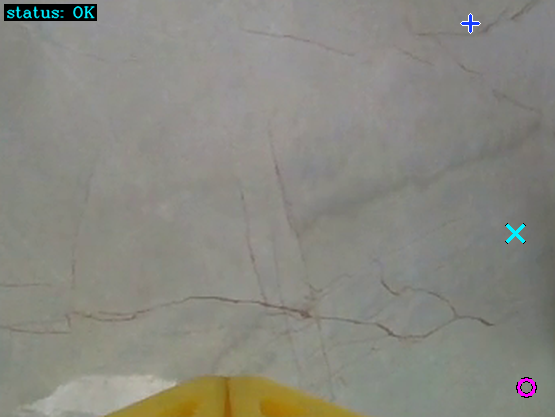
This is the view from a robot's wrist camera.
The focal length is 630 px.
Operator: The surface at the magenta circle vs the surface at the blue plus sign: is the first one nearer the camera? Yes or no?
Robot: No
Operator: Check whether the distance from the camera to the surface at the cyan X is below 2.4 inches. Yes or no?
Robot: No
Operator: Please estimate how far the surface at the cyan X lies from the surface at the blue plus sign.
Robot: Roughly 2.0 inches
